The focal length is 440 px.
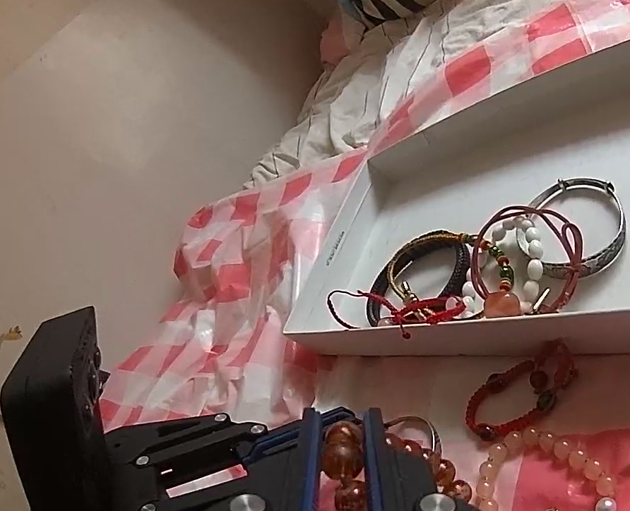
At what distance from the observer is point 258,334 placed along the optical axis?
1.326 ft

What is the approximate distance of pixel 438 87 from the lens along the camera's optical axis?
464 mm

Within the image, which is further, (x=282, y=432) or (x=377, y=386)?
(x=377, y=386)

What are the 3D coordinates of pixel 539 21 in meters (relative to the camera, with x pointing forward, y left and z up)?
(0.374, -0.232, 0.263)

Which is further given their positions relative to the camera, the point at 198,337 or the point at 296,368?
the point at 198,337

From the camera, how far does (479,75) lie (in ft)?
1.394

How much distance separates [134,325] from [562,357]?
2.613 feet

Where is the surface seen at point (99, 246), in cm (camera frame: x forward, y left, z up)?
(79.6, 43.1, 2.9)

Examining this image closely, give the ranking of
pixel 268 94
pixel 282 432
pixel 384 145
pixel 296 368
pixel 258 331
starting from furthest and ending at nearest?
1. pixel 268 94
2. pixel 384 145
3. pixel 258 331
4. pixel 296 368
5. pixel 282 432

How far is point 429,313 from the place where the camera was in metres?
0.232

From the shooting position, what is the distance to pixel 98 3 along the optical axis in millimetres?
873

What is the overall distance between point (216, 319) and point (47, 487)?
451mm

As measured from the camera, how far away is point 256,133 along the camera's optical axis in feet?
3.369

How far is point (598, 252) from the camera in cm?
16.8

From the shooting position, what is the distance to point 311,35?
1178 mm

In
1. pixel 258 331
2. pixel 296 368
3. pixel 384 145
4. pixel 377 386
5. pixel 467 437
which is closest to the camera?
pixel 467 437

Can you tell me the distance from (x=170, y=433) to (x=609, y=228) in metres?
0.249

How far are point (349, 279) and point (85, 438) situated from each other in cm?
26.7

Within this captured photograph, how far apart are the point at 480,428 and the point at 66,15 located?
1.178 m

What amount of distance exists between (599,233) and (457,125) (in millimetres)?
160

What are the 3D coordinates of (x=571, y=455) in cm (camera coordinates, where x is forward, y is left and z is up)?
(12.7, -9.4, -7.1)

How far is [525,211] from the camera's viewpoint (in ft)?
0.686

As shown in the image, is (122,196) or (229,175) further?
(229,175)
